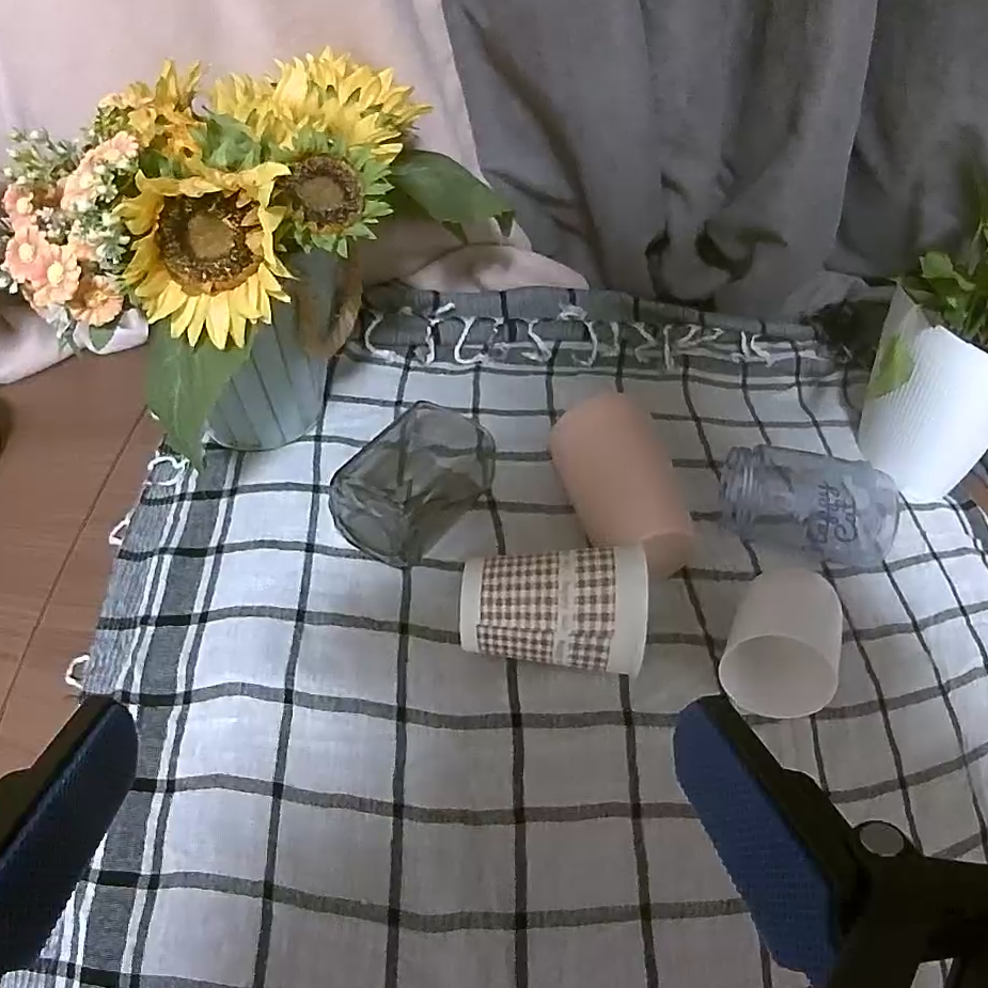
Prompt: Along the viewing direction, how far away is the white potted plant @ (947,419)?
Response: Close to 36.7 centimeters.

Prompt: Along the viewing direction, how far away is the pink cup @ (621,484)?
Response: Close to 36.6 centimeters.

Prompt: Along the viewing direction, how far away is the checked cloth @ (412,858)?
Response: Close to 27.7 centimeters.

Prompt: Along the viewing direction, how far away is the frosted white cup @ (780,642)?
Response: Close to 28.5 centimeters.

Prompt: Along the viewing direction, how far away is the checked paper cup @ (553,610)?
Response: Close to 31.1 centimeters.

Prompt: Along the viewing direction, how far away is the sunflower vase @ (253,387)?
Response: Close to 42.5 centimeters.

